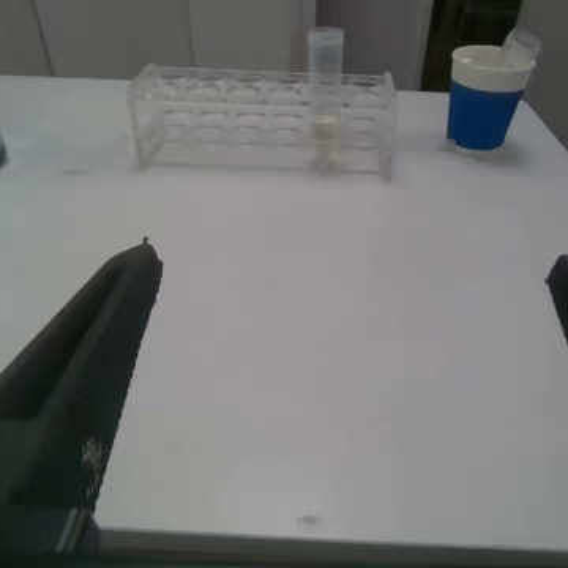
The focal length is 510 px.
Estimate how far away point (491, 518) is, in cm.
23.4
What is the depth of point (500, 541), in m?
0.225
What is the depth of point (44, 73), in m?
1.398
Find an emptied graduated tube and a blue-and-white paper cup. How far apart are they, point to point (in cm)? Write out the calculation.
Emptied graduated tube: at (324, 37), depth: about 42.4 cm
Blue-and-white paper cup: at (493, 71), depth: about 46.3 cm
Difference across the image: about 15.5 cm
Depth difference = 46.3 - 42.4 = 3.9 cm
Distance = sqrt(difference across the image^2 + depth difference^2) = sqrt(15.5^2 + 3.9^2) = 16.0 cm
